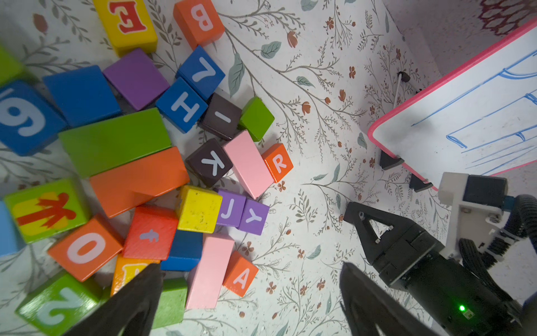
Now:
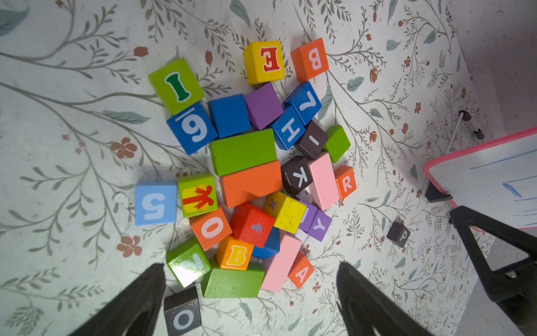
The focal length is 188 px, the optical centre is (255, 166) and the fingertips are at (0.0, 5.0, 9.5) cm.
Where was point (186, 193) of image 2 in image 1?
[22, 209]
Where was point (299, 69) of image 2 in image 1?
[185, 32]
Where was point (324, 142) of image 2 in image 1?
[238, 117]
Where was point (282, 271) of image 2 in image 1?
[216, 280]
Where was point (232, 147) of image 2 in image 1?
[95, 136]
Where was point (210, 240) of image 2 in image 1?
[87, 265]
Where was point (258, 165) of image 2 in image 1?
[144, 156]
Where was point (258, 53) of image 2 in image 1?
[106, 9]
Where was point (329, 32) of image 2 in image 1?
out of view
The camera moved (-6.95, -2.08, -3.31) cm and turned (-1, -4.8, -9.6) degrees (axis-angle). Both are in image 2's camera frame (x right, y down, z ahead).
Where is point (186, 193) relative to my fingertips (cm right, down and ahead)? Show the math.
In image 1: (22, 209)
Lens distortion: small
Without the rotation = (22, 209) rotated by (1, 4.8, 9.6) degrees = (55, 167)
Shift in x = 55 − 186 = -131 px
Pixels from centre = 55 − 255 = -200 px
Depth = (focal length × move right − pixels from centre × move ahead) / shift = (188 × (-6.95) − (-200) × (-3.31)) / (-131) = (-1306.6 − 662) / (-131) = -1968.6 / (-131) = 15.0 cm
Right of the camera ≈ -5.5 cm
Down from the camera ≈ 2.0 cm
Offset = (right, down, depth) − fingertips = (-5.5, 2.0, 15.0) − (0.0, 5.0, 9.5) = (-5.5, -3.0, 5.5) cm
Between the fingers? no
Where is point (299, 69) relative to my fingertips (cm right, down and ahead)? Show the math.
In image 1: (185, 32)
Lens distortion: small
Without the rotation = (185, 32) rotated by (1, 4.8, 9.6) degrees = (225, 22)
Shift in x = 225 − 299 = -74 px
Pixels from centre = 225 − 255 = -30 px
Depth = (focal length × move right − pixels from centre × move ahead) / shift = (188 × (-6.95) − (-30) × (-3.31)) / (-74) = (-1306.6 − 99.3) / (-74) = -1405.9 / (-74) = 19.0 cm
Right of the camera ≈ 4.5 cm
Down from the camera ≈ -9.3 cm
Offset = (right, down, depth) − fingertips = (4.5, -9.3, 19.0) − (0.0, 5.0, 9.5) = (4.5, -14.3, 9.5) cm
Between the fingers? no
